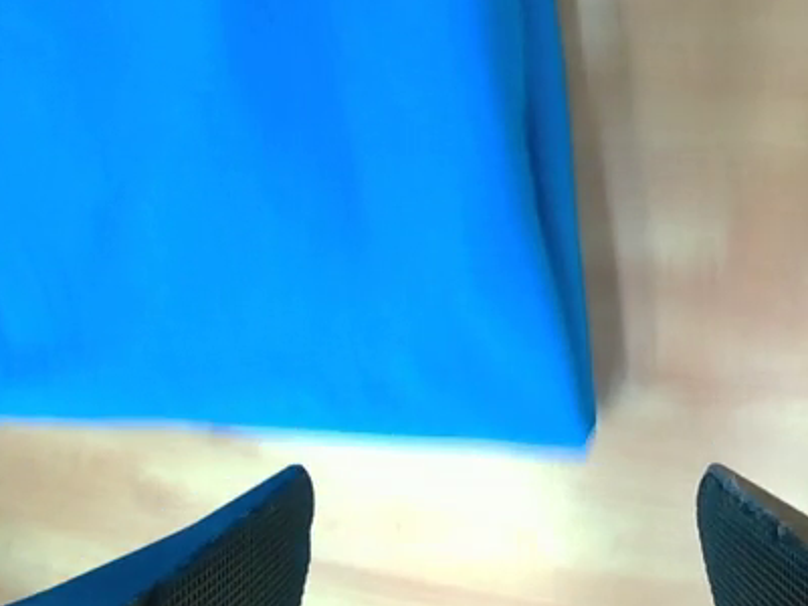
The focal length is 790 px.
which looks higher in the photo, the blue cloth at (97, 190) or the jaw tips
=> the blue cloth at (97, 190)
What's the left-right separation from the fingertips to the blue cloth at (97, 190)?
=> 9.5 cm to the left
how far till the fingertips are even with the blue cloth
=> approximately 6.8 cm
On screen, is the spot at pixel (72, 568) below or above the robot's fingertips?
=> below
